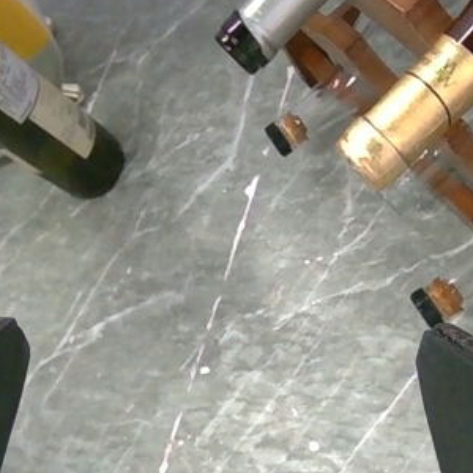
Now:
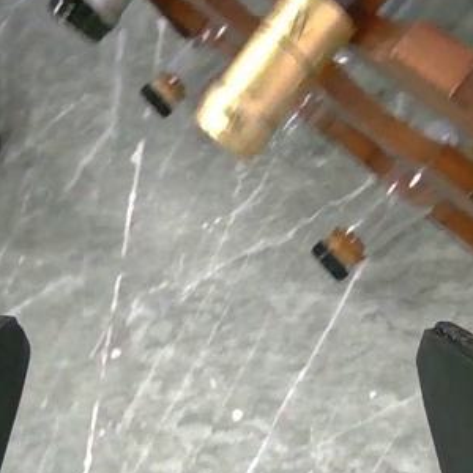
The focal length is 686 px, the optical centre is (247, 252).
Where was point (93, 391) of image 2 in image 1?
[178, 403]
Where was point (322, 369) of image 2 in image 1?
[403, 414]
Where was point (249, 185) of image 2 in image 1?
[355, 229]
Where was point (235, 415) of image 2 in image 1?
[312, 446]
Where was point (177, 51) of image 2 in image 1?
[302, 97]
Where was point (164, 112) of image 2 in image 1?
[284, 151]
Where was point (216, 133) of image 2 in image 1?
[357, 160]
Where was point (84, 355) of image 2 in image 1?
[174, 367]
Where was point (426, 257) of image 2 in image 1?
out of view
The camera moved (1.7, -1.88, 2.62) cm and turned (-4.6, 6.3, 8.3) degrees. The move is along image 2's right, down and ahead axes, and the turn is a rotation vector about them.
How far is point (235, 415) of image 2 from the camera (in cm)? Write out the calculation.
Same point in image 1: (312, 446)
Lens distortion: small
Without the rotation = (312, 446) rotated by (4.6, -6.3, -8.3) degrees = (259, 381)
Parallax in y = 381 - 415 = -34 px
Pixels from centre = 381 - 252 = 129 px
Depth = (focal length × move down - pixels from centre × move ahead) / parallax = (686 × (-1.88) - 129 × 2.62) / (-34) = (-1289.68 - 337.98) / (-34) = -1627.66 / (-34) = 47.9 cm
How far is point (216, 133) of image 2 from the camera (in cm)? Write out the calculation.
Same point in image 1: (357, 160)
Lens distortion: small
Without the rotation = (357, 160) rotated by (4.6, -6.3, -8.3) degrees = (264, 95)
Parallax in x = 264 - 216 = 48 px
Pixels from centre = 264 - 247 = 17 px
Depth = (focal length × move right - pixels from centre × move ahead) / parallax = (686 × 1.7 - 17 × 2.62) / 48 = (1166.2 - 44.54) / 48 = 1121.66 / 48 = 23.4 cm
